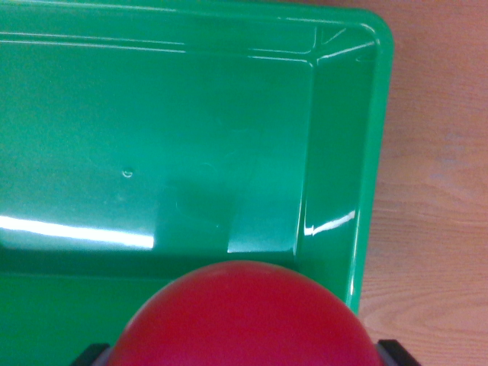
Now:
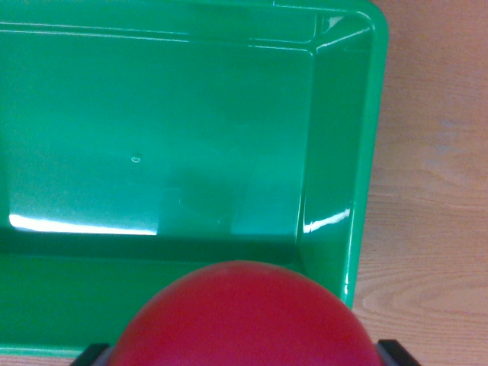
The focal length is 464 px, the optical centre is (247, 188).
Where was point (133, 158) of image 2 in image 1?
[124, 172]
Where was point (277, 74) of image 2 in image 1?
[276, 85]
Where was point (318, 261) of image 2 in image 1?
[318, 281]
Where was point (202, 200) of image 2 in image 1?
[197, 216]
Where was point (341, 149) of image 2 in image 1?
[342, 166]
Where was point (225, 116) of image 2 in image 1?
[221, 128]
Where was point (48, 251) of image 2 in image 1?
[36, 268]
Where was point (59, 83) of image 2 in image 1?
[48, 94]
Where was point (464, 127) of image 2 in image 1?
[471, 141]
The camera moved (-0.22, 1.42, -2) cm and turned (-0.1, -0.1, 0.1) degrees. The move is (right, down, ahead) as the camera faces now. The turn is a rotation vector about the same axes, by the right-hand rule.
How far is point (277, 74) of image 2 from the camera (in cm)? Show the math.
Same point in image 1: (276, 85)
Lens distortion: small
Corrected for the turn = (276, 85) rotated by (0.1, 0.1, -0.1) degrees = (277, 84)
Parallax in y = 84 - 74 = 10 px
Pixels from centre = 84 - 188 = -104 px
Depth = (focal length * move down - pixels from centre * move ahead) / parallax = (464 * 1.42 - (-104) * (-2)) / 10 = (658.88 - 208) / 10 = 450.88 / 10 = 45.1 cm
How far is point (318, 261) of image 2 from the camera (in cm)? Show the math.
Same point in image 1: (318, 281)
Lens distortion: small
Corrected for the turn = (318, 281) rotated by (0.1, 0.1, -0.1) degrees = (319, 280)
Parallax in y = 280 - 261 = 19 px
Pixels from centre = 280 - 188 = 92 px
Depth = (focal length * move down - pixels from centre * move ahead) / parallax = (464 * 1.42 - 92 * (-2)) / 19 = (658.88 - (-184)) / 19 = 842.88 / 19 = 44.4 cm
